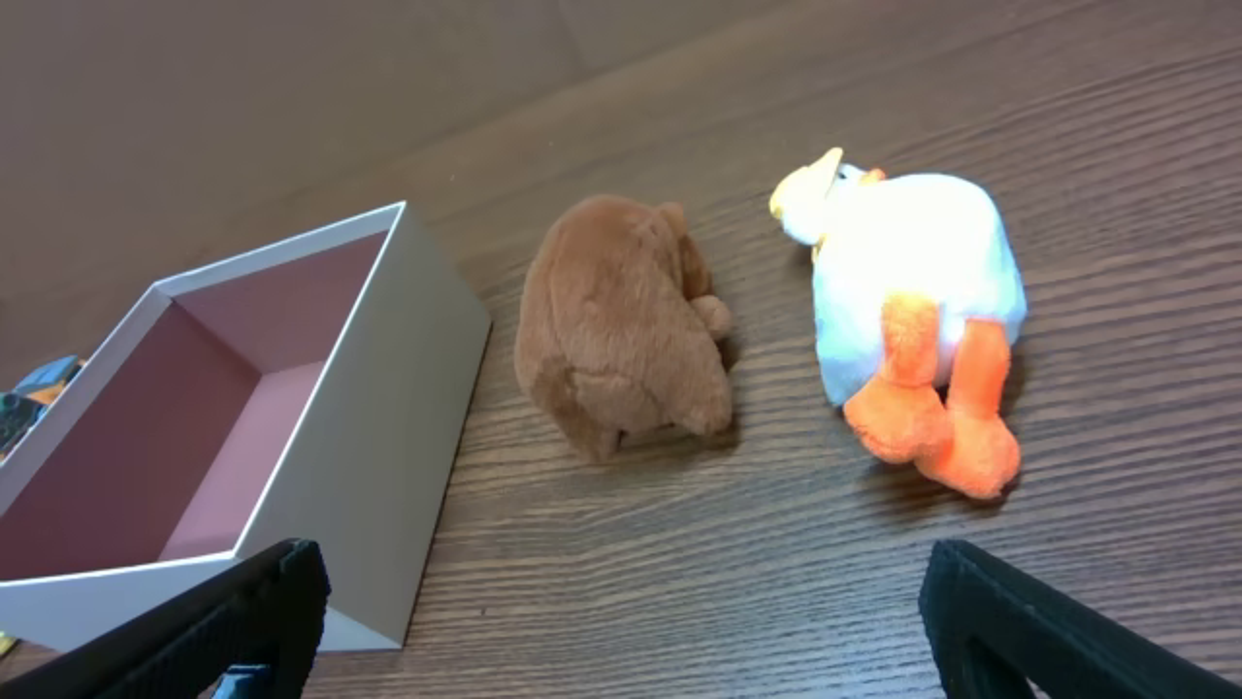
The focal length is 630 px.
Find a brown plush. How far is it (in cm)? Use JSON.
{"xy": [623, 323], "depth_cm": 23.3}
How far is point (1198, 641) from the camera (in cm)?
17.1
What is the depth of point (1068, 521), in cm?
20.0
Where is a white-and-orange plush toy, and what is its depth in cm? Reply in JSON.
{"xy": [920, 299], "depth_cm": 20.2}
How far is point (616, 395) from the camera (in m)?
0.241
